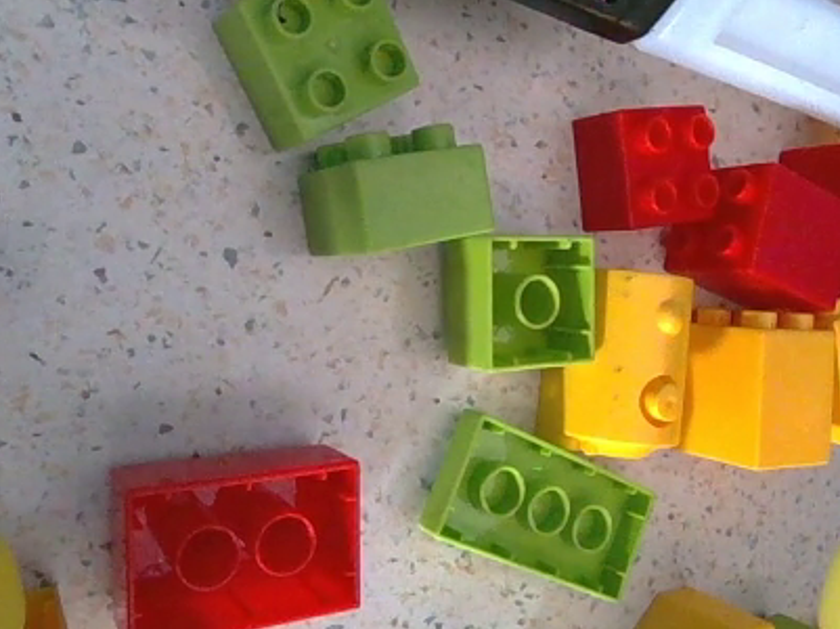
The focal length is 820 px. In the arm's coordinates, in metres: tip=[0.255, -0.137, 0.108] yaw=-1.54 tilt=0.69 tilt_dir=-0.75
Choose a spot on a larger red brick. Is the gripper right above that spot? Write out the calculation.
Larger red brick: pixel (235, 548)
Going straight down, the gripper lands at: (208, 445)
Offset right in the image: about 0.002 m
Offset up in the image: about -0.019 m
Image right, in the arm's axes = (cos(yaw), sin(yaw)) = (cos(-1.54), sin(-1.54)) = (0.031, -1.000)
Image up, in the arm's axes = (-sin(yaw), cos(yaw)) = (1.000, 0.031)
Move = offset right * image right + offset up * image up = 0.002 * (0.031, -1.000) + (-0.019) * (1.000, 0.031) = (-0.019, -0.003) m
Goal = tip + move = (0.255, -0.137) + (-0.019, -0.003) = (0.236, -0.140) m
Length of the move = sqrt((-0.019)^2 + (-0.003)^2) = 0.019 m
Lined up (within 0.02 m)? 0.019 < 0.02, so yes
